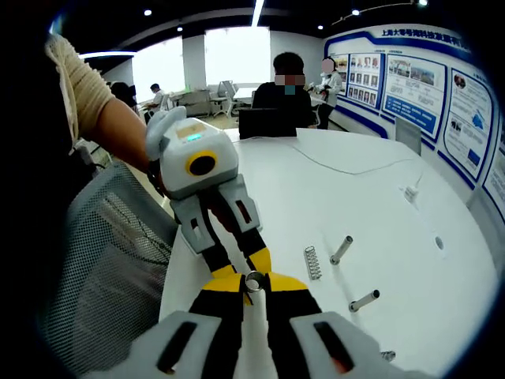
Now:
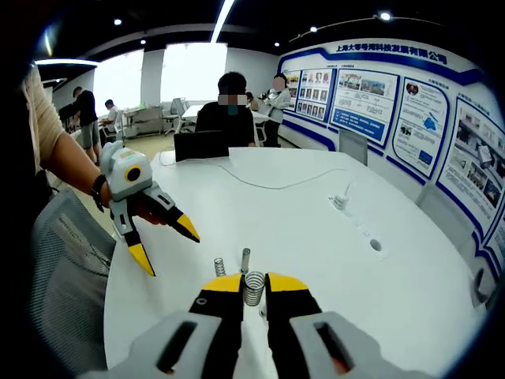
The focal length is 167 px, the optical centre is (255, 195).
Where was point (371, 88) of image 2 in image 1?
[421, 77]
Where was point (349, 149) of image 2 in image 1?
[405, 140]
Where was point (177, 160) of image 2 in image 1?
[242, 138]
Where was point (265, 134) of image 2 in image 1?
[319, 118]
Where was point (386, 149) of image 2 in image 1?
[437, 143]
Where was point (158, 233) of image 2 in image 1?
hidden
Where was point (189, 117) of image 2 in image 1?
[241, 98]
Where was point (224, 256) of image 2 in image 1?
[315, 244]
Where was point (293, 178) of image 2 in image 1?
[365, 164]
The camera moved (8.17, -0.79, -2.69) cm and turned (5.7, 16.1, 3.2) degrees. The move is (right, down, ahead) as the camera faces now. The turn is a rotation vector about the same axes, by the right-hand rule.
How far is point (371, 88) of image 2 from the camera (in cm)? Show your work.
Same point in image 1: (421, 77)
Lens distortion: too large to triangulate
Estimated depth ~ 153.5 cm
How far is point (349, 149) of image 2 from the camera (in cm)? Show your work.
Same point in image 1: (405, 140)
Lens distortion: too large to triangulate
Estimated depth ~ 133.2 cm
